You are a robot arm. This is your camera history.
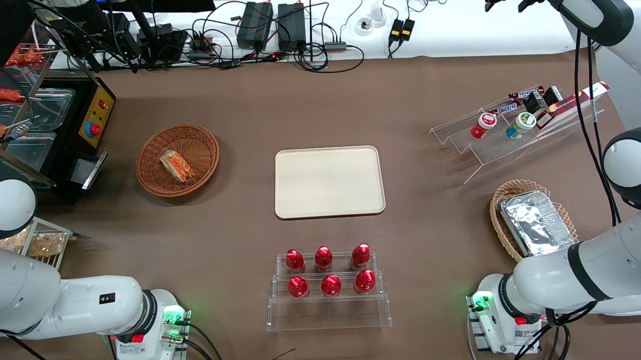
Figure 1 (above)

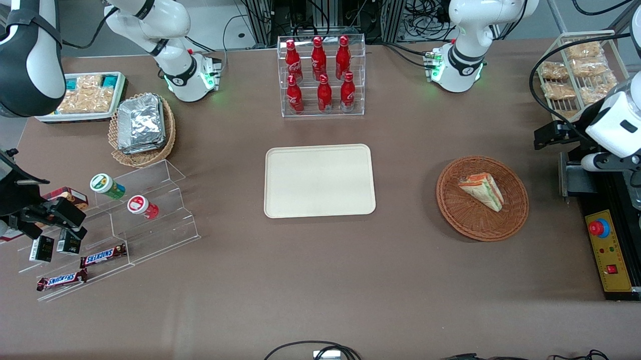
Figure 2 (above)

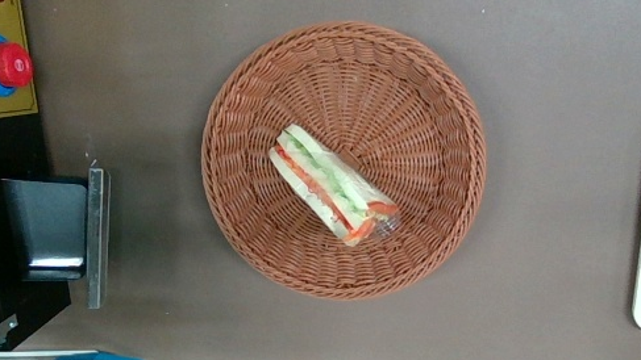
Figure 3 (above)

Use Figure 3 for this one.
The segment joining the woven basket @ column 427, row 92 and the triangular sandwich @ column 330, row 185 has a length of 144 mm.
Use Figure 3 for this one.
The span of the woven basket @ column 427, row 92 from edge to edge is 291 mm.
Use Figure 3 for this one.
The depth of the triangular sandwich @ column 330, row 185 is 489 mm.
